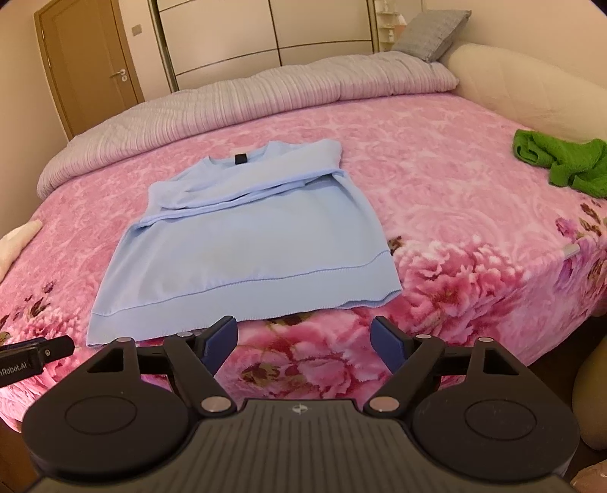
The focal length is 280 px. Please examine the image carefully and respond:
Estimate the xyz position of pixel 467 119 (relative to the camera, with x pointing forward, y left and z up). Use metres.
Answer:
(0.717, -0.533, 0.453)

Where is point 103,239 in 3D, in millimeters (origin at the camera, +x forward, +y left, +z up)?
(513, 441, 45)

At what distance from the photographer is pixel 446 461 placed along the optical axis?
0.037 meters

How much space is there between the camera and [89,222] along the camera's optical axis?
601 millimetres

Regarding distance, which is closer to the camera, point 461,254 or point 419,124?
point 461,254

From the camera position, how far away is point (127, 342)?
0.081 meters

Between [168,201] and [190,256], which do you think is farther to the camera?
[168,201]

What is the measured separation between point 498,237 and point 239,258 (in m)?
0.366

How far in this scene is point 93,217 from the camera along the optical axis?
2.031 feet

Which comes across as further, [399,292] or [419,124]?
[419,124]

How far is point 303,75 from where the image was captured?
92.7 cm

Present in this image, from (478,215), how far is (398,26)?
1.720 metres

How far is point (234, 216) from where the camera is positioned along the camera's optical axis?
465mm

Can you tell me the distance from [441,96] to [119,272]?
122.6 centimetres

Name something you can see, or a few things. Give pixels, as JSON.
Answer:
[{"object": "padded headboard", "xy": [531, 91]}, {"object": "green garment", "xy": [561, 161]}]

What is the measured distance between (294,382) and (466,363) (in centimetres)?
25.2

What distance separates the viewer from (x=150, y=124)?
0.897m

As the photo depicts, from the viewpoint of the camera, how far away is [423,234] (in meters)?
0.360
